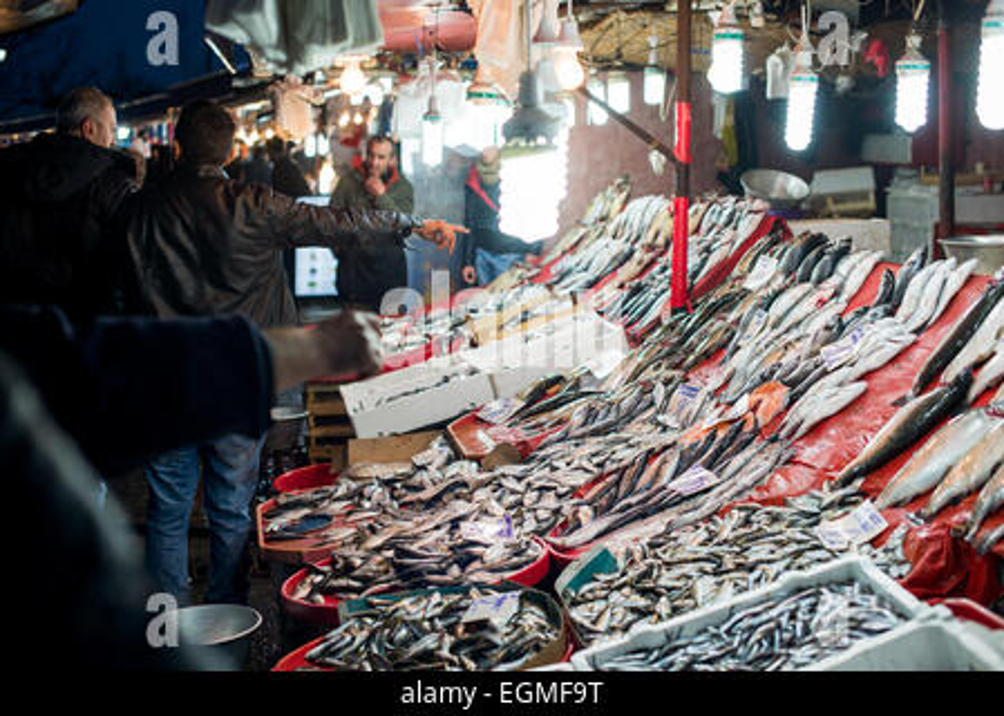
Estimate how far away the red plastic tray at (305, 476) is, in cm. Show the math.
Edges: (272, 485), (337, 473)
Actual size ≈ 36.1 cm
Apparent size = √((337 − 272)² + (485 − 473)²) = 66 px
Focal length ≈ 970 px
Distance = focal length × actual size / apparent size = 970 × 36.1 / 66 = 530.6 cm
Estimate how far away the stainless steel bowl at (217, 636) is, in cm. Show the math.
Edges: (178, 622), (263, 622)
Actual size ≈ 32.6 cm
Apparent size = 263 − 178 = 85 px
Distance = focal length × actual size / apparent size = 970 × 32.6 / 85 = 372.0 cm
